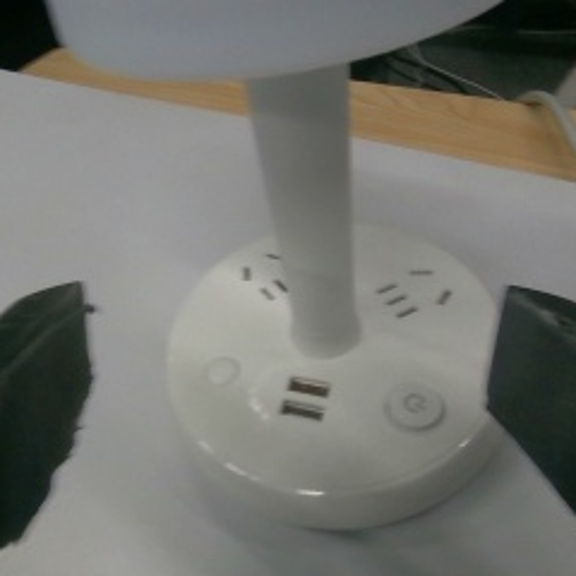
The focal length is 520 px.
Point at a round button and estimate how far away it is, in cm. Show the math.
Position in the image: (416, 409)
Opposite edges: (387, 405), (442, 405)
Size in pixels = 442 - 387 = 55 px
Physical size ≈ 1.6 cm
Distance from the camera = focal length · physical size / size in pixels = 520 · 1.6 / 55 = 15.1 cm
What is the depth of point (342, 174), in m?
0.127
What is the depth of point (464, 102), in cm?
35.0
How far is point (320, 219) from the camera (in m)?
0.134
